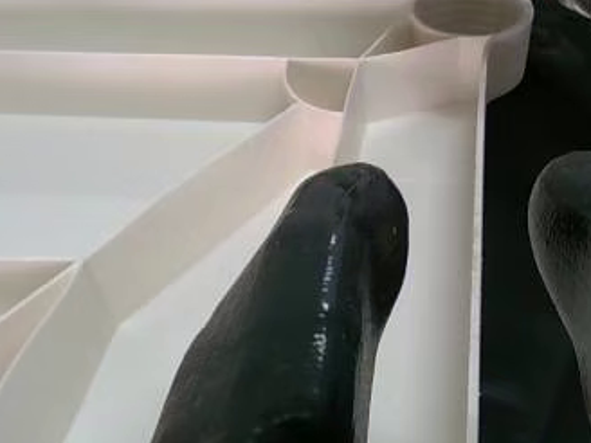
i need the depth for the socket at 471,13 Roughly 29.1cm.
i need the depth for pixel 274,171 Roughly 26.0cm.
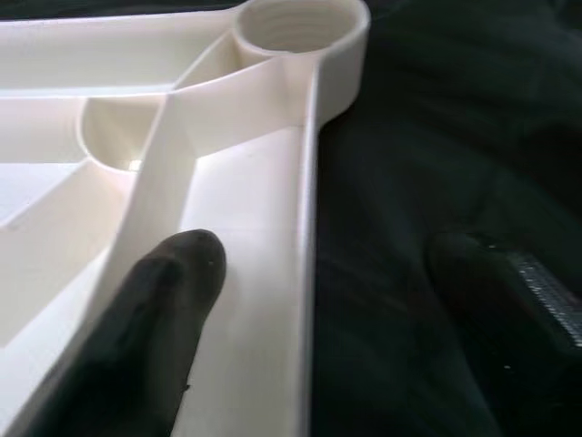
i need the depth for pixel 467,106 Roughly 16.0cm.
i need the depth for pixel 396,222 Roughly 12.6cm.
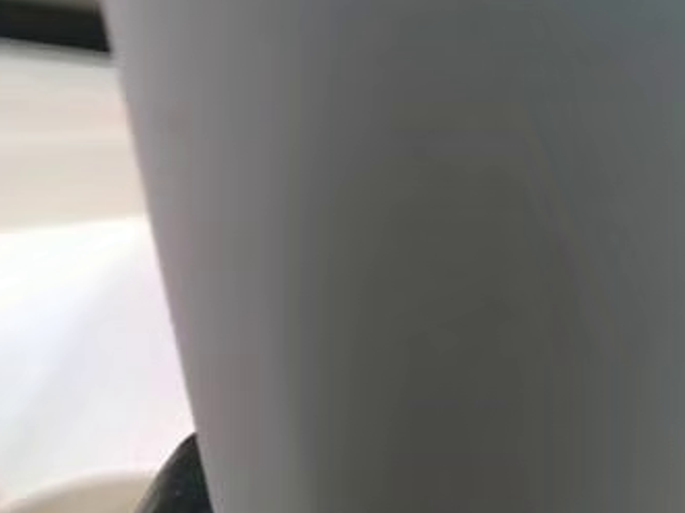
i need the depth for pixel 462,336 Roughly 4.9cm.
i need the depth for pixel 228,44 Roughly 4.8cm.
